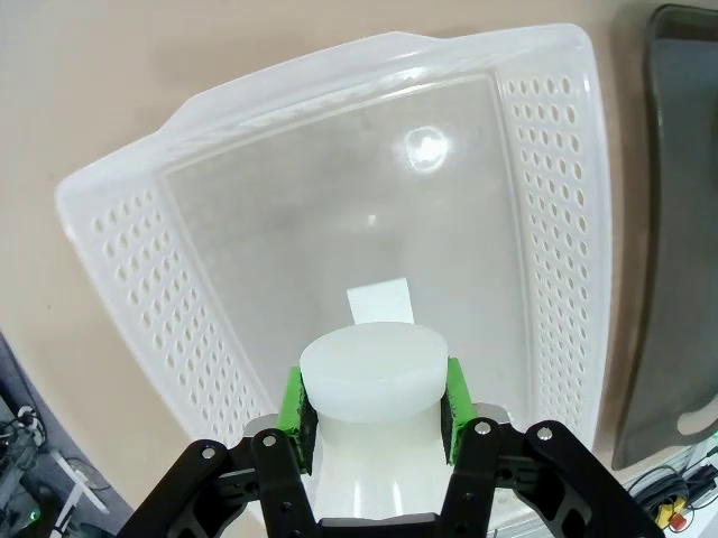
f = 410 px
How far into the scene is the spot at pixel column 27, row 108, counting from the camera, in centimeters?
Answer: 17.2 cm
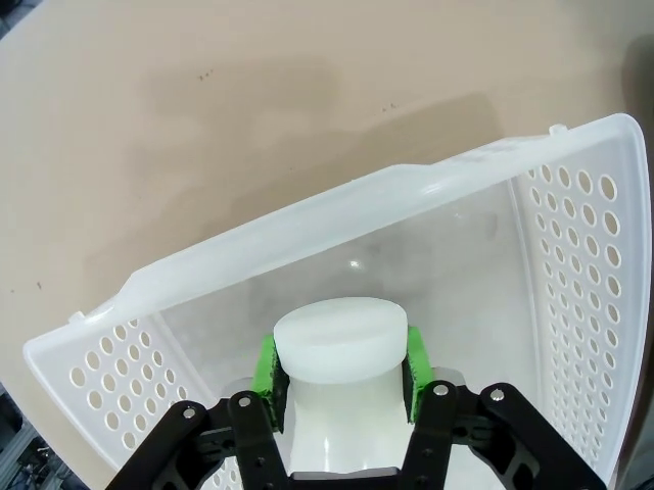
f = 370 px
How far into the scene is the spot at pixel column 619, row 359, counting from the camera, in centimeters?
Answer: 10.3 cm
